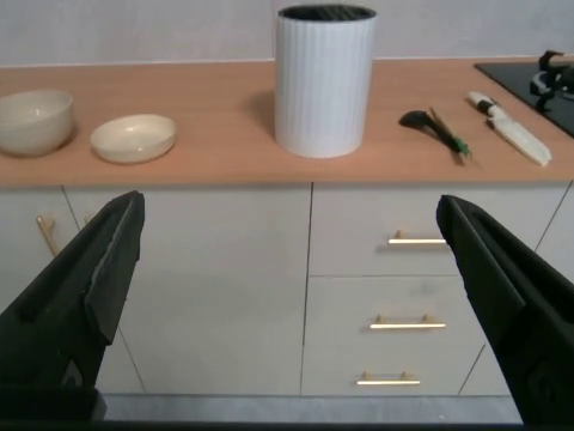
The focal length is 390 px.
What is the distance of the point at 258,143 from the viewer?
0.622 m

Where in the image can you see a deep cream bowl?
[24, 121]

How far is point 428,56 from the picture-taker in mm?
1029

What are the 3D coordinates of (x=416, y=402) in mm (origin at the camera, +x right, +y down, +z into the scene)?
(337, 488, 1040)

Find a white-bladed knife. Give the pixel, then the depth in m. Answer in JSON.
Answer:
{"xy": [507, 127], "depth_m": 0.660}

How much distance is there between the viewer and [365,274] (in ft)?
2.310

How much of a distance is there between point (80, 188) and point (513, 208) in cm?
66.5

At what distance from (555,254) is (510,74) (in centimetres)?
43.4

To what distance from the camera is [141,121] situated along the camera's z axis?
0.647m

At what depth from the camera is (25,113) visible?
0.635 metres

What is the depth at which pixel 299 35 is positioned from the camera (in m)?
0.486

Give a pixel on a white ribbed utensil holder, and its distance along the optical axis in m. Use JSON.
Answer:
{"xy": [325, 79], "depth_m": 0.512}

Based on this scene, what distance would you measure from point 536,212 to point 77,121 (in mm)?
796

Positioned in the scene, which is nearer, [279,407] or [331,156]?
[331,156]

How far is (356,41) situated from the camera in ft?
1.629

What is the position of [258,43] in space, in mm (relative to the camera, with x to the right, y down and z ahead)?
(-72, -438, 998)

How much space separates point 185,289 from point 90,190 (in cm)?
25.2

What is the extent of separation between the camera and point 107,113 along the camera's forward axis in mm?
729

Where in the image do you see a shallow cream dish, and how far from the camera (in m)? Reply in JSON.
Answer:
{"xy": [133, 137], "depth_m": 0.639}

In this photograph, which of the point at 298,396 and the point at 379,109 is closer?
the point at 379,109
